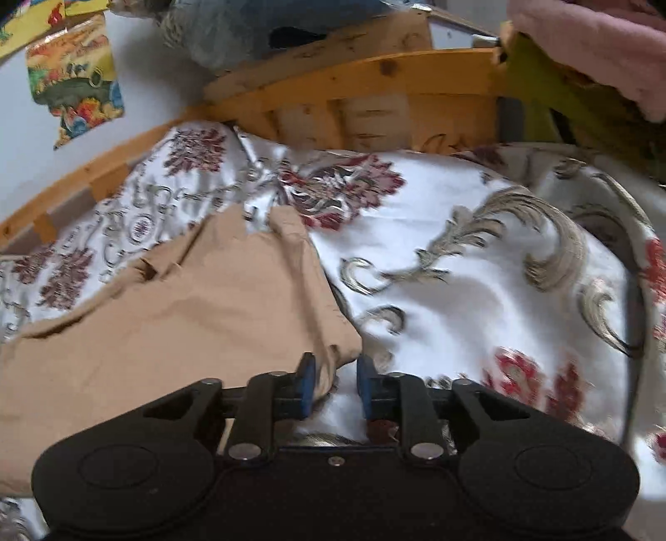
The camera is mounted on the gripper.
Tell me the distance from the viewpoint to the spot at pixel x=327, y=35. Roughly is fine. 36cm
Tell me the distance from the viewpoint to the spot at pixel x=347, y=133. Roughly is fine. 46cm
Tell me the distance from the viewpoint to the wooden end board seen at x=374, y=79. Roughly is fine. 34cm
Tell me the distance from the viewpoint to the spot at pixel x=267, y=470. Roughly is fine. 5cm
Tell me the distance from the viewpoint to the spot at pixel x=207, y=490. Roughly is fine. 4cm
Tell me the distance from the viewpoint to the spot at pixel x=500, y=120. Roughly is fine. 26cm
